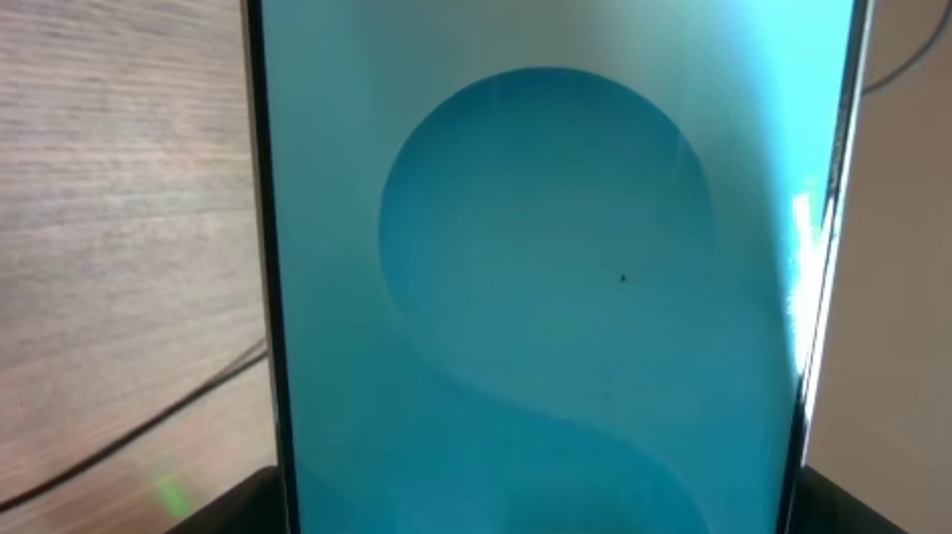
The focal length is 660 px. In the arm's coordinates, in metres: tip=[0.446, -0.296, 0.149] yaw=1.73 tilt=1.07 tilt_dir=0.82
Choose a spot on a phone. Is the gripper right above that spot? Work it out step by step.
Phone: at (555, 75)
Going straight down, the gripper lands at: (529, 499)
Gap right in the picture ≈ 0.036 m
Gap up in the picture ≈ 0.038 m
Picture right, in the arm's axes = (cos(yaw), sin(yaw)) = (cos(1.73), sin(1.73)) = (-0.159, 0.987)
Picture up, in the arm's axes = (-sin(yaw), cos(yaw)) = (-0.987, -0.159)
Move = gap right × picture right + gap up × picture up = 0.036 × (-0.159, 0.987) + 0.038 × (-0.987, -0.159) = (-0.043, 0.029) m
Goal = tip + move = (0.446, -0.296) + (-0.043, 0.029) = (0.403, -0.267) m
Distance to move = √((-0.043)² + 0.029²) = 0.052 m
Lined up (within 0.02 m)? 0.052 ≥ 0.02, so no
